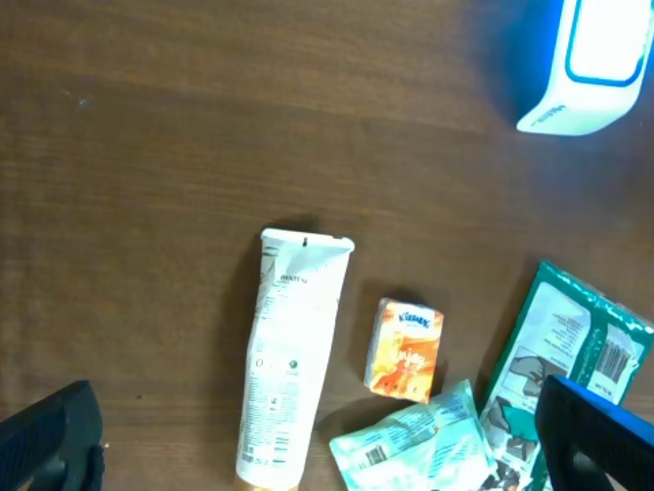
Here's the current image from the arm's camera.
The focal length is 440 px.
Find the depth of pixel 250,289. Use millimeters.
Pixel 250,289 sits about 360 mm away.

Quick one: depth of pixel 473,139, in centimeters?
Looks like 41.2 cm.

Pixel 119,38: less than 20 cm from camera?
no

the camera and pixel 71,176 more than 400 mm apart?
no

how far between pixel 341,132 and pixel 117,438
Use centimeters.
It comes to 30.4 cm.

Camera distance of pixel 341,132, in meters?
Maybe 0.386 m.

